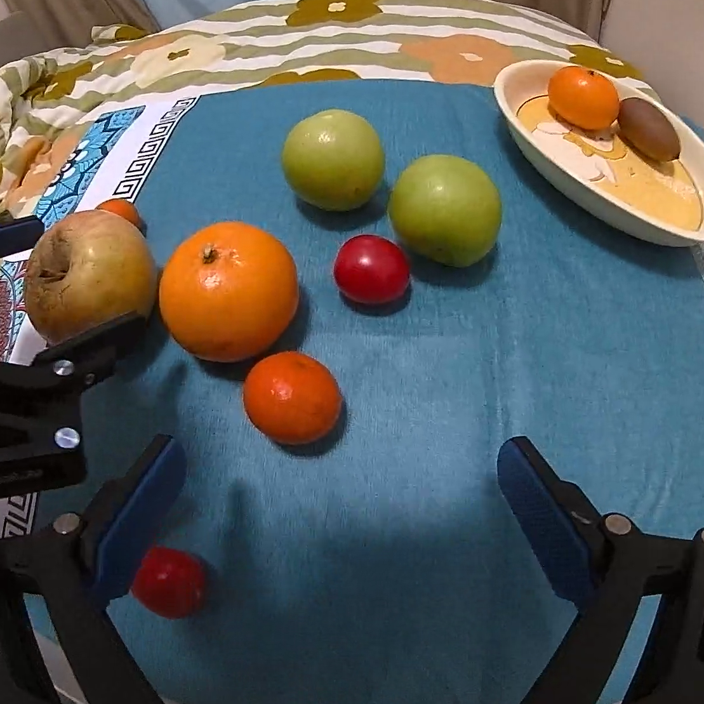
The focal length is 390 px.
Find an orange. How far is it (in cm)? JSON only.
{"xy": [227, 286], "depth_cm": 14.1}
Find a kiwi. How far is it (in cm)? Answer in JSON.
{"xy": [643, 126], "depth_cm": 19.1}
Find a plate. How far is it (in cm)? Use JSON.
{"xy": [650, 189], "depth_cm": 19.6}
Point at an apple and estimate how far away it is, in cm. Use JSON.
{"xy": [332, 154], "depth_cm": 17.3}
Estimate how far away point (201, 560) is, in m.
0.136
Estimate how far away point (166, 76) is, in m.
0.718
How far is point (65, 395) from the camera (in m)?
0.099
